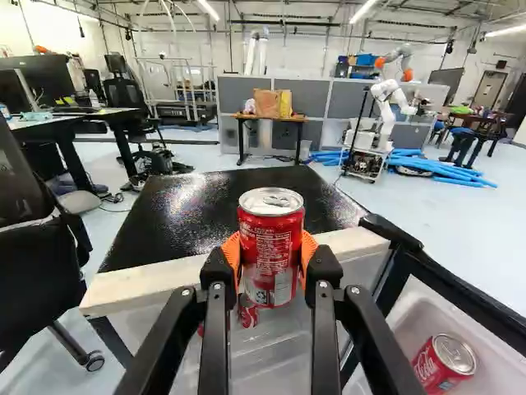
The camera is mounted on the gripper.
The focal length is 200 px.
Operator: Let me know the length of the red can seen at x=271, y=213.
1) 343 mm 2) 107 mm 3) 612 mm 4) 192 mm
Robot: 2)
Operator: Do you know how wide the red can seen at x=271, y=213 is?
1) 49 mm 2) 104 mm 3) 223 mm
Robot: 1)
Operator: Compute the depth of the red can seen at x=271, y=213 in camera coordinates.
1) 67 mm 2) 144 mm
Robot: 2)
